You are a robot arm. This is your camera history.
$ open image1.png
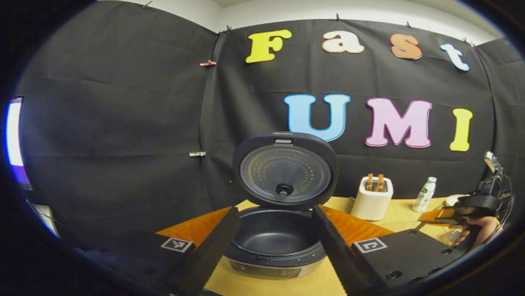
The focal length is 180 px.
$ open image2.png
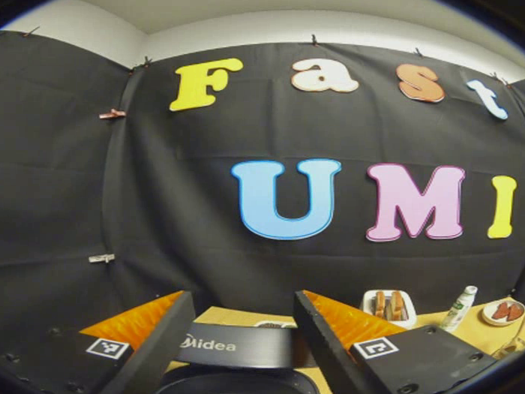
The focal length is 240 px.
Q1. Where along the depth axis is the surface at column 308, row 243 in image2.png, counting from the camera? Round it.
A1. about 0.72m

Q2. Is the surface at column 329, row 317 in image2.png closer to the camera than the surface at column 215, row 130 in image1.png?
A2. yes

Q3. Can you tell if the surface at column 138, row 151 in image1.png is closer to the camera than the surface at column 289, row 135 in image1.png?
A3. no

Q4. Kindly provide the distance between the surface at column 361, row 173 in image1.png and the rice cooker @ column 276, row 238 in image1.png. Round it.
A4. about 0.60m

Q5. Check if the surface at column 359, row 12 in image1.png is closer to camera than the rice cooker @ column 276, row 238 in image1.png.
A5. no

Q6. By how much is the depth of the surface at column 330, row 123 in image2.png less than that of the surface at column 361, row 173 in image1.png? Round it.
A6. 0.10m

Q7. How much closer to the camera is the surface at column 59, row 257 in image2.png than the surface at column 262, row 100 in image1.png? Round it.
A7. 0.35m

